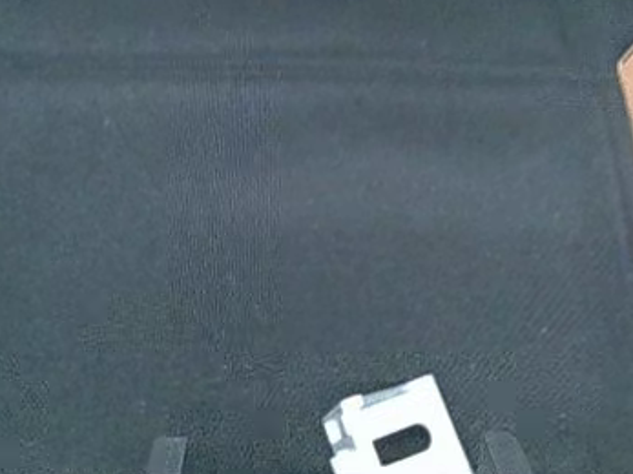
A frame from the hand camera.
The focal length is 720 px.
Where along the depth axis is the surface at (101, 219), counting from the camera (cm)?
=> About 24.7 centimeters.
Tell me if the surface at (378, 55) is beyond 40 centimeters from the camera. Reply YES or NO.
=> NO.
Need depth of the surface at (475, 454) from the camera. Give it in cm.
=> About 23.9 centimeters.
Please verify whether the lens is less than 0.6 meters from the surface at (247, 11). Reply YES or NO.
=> YES.
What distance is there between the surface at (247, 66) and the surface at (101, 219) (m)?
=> About 0.082 meters.
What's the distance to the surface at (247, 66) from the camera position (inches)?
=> About 10.8 inches.
